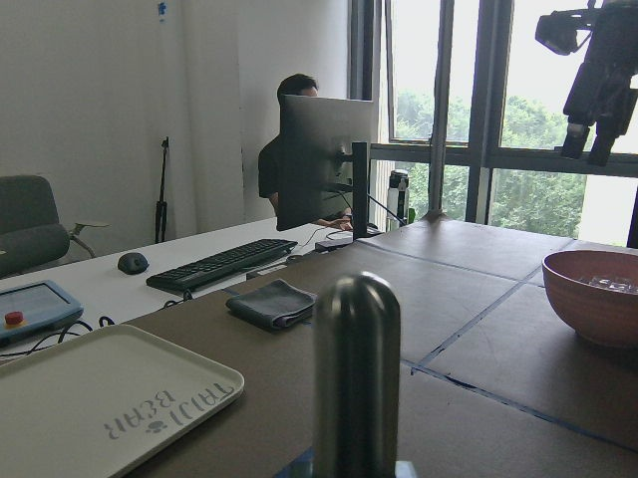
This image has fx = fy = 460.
Input: From the camera, how far is the point at (474, 300)? (in inches) Round it. Digits only.
Output: 31
Input: Is the point at (563, 416) less than 8.3 in out from the lens? Write 1 for yes and 0 for no.
Output: 0
Input: How far are the point at (474, 300) and the point at (254, 252) from each other? (in inches) Round it. Digits only.
Output: 27
